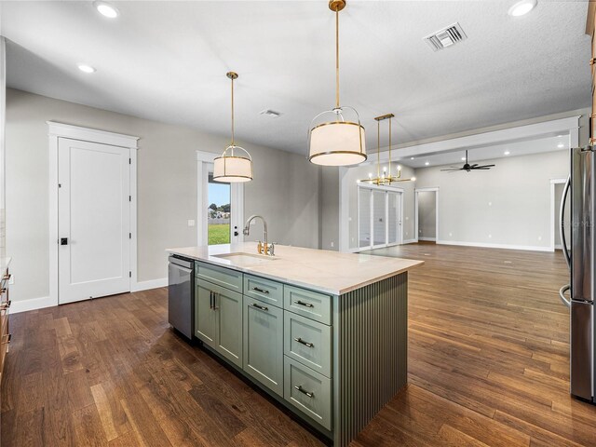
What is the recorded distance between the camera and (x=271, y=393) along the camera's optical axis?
6.31ft

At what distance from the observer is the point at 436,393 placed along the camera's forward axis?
2.04m

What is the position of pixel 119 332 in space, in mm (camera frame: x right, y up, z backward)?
(-1932, -1185, -3059)

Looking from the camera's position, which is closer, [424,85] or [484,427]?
[484,427]

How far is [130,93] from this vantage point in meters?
3.74

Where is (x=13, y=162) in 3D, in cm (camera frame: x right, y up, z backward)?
(-362, 78, -359)

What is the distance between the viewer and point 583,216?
6.25ft

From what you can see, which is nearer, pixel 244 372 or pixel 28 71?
pixel 244 372

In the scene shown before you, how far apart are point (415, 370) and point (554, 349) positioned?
1455 mm

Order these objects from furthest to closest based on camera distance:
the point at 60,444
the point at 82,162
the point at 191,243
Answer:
the point at 191,243, the point at 82,162, the point at 60,444

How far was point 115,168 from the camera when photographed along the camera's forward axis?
4.44m

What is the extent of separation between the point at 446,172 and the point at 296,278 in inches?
455

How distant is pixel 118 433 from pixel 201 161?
4.58m

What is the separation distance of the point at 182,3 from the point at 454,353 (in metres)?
3.75

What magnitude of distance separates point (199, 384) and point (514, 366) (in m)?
2.58

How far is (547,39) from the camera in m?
2.63

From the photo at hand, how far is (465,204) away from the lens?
11016mm

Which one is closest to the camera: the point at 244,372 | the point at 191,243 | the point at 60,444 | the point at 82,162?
the point at 60,444

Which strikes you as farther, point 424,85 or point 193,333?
point 424,85

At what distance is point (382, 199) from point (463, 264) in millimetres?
4146

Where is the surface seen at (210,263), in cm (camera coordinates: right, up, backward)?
(-75, -34, -243)

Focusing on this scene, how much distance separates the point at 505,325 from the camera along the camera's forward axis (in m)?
3.21

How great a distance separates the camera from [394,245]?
1113 cm
